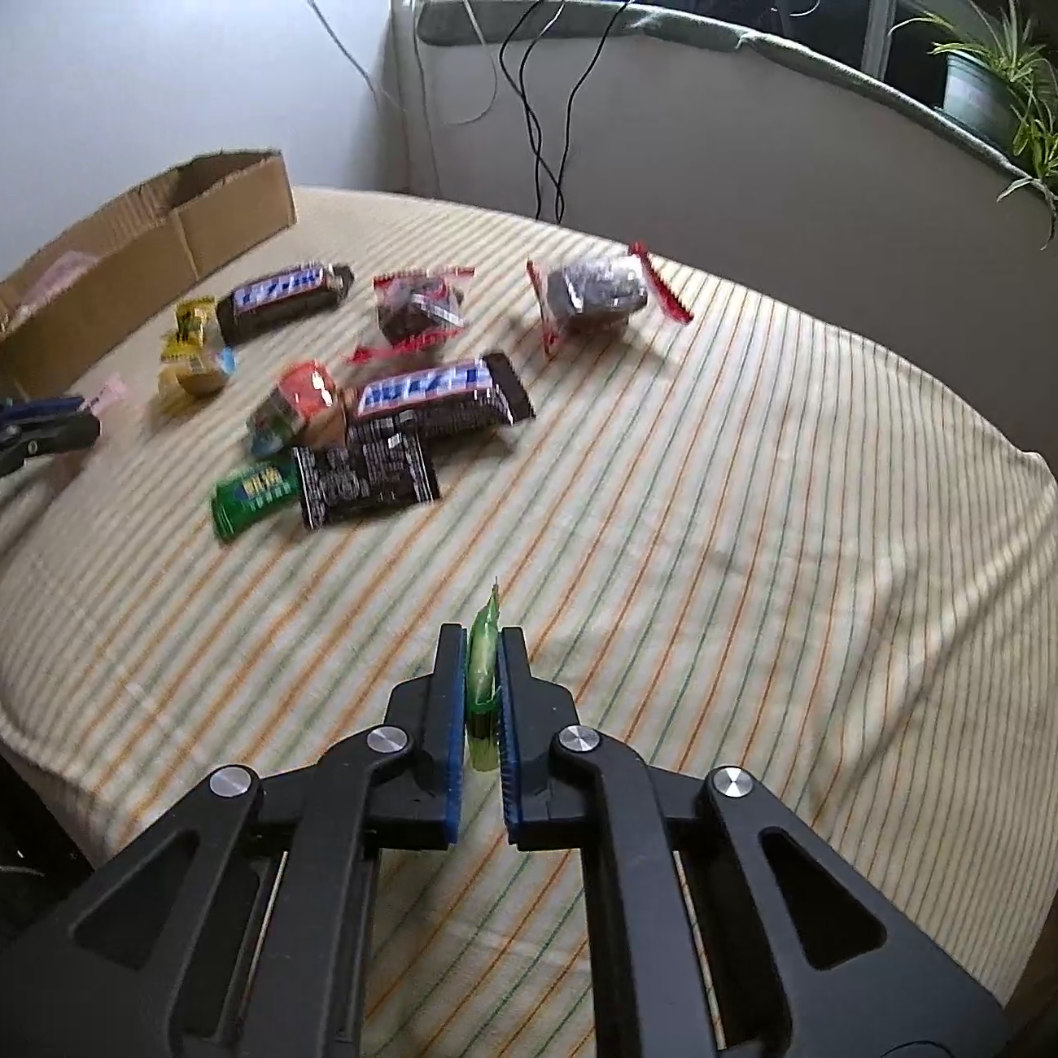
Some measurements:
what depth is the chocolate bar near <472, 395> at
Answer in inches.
7.4 in, roughly.

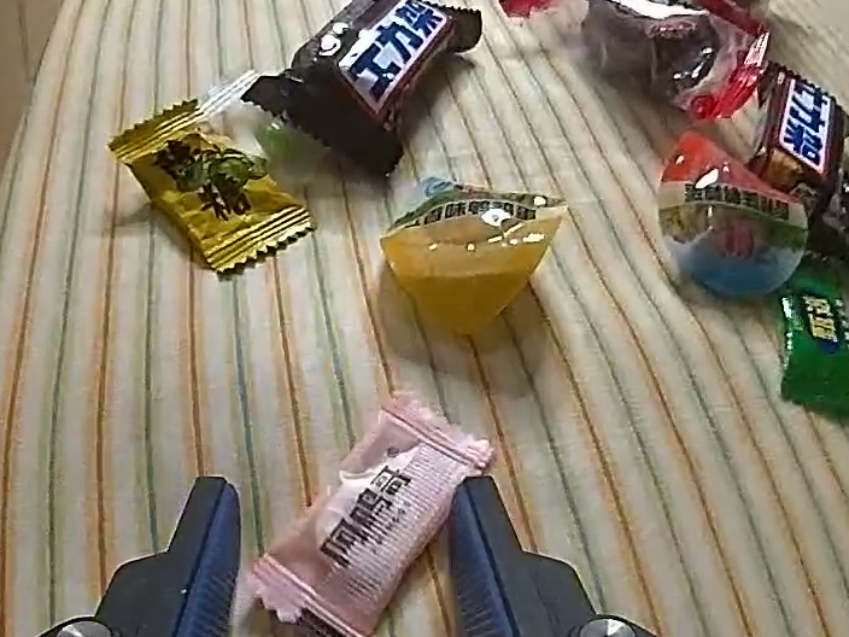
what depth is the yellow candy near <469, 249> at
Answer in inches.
5.8 in, roughly.

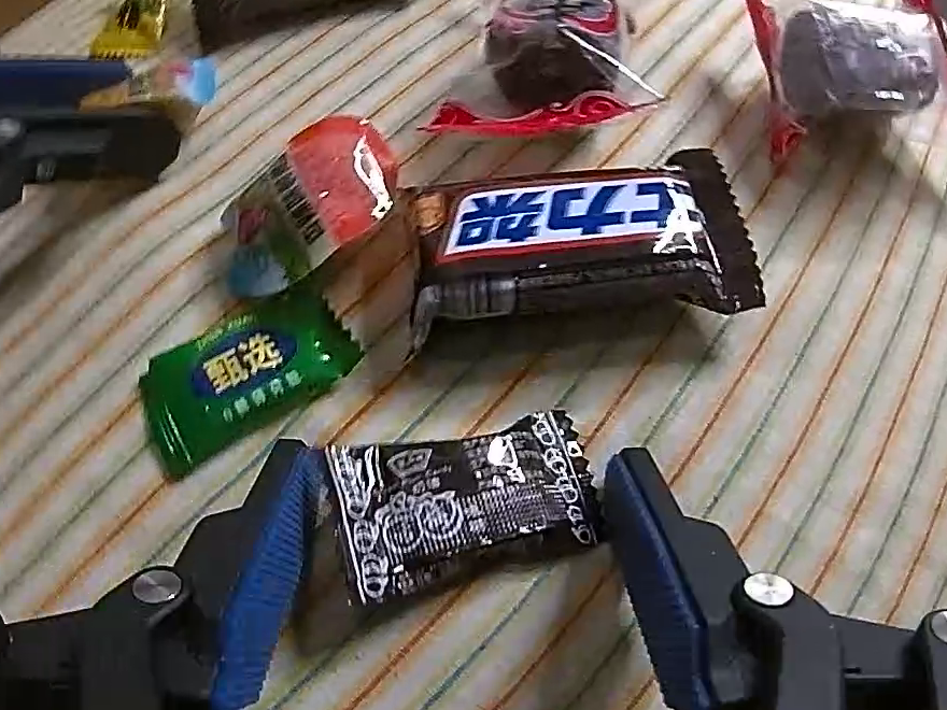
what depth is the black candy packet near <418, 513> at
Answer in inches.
4.4 in, roughly.

